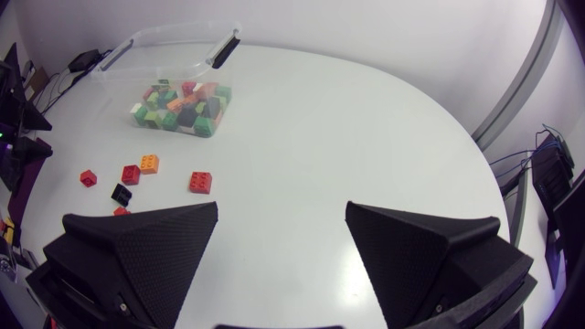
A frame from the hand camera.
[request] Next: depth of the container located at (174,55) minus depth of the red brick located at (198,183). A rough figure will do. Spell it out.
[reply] eight centimetres
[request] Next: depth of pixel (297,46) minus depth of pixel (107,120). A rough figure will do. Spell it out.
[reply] twenty-one centimetres
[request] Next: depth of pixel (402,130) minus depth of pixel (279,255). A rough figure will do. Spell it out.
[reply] sixteen centimetres
